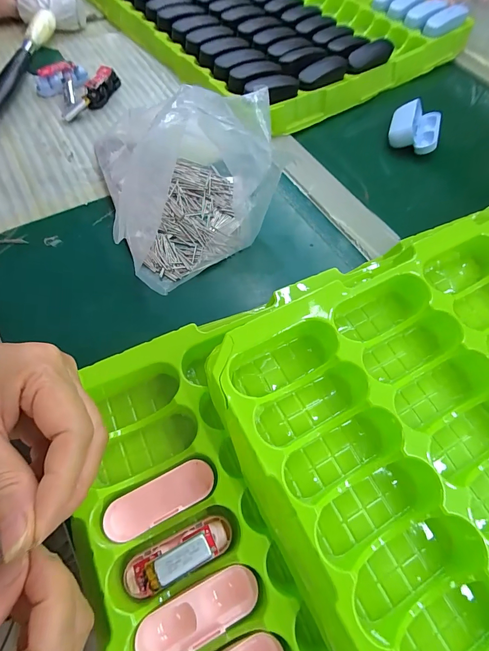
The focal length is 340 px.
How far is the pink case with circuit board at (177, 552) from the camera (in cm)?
18.4
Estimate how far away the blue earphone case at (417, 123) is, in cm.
38.3
